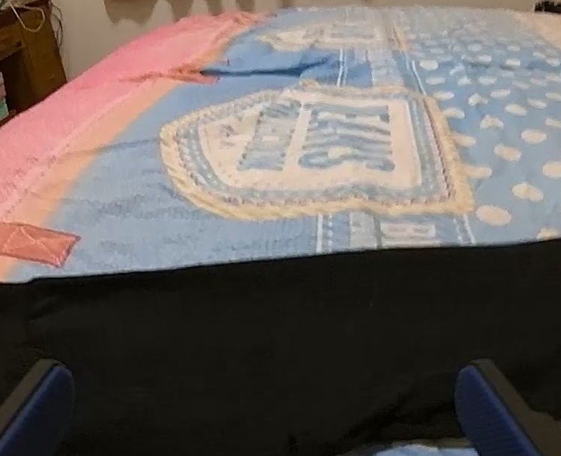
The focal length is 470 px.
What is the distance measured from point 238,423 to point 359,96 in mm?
520

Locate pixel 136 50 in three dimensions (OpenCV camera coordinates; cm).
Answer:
(-37.7, -47.0, 111.5)

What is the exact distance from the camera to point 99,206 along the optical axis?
446mm

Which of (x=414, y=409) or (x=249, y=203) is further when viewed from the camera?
(x=249, y=203)

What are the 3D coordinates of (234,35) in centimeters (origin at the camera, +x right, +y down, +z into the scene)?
(-11.5, -49.0, 109.5)

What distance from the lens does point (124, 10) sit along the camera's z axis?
233.9 cm

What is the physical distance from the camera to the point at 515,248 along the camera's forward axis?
34.1cm

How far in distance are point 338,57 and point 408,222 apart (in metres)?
0.543

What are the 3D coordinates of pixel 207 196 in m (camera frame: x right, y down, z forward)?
(-0.072, -0.031, 0.453)

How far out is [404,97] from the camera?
631 mm

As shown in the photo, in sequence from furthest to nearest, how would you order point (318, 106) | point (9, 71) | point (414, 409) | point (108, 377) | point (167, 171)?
point (9, 71) > point (318, 106) > point (167, 171) > point (108, 377) > point (414, 409)

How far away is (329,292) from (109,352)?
0.160 meters

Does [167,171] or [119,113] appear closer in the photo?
[167,171]

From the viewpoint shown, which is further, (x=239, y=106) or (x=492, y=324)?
(x=239, y=106)

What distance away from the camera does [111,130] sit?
580 mm

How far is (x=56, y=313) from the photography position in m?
0.325

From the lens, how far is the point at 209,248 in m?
0.387

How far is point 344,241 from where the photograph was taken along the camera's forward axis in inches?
14.72

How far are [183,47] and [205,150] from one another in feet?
2.038

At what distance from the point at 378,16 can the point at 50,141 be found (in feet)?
3.371

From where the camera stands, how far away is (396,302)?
0.310 meters

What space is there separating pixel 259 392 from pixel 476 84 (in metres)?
0.609

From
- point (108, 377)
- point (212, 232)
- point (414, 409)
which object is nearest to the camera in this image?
point (414, 409)
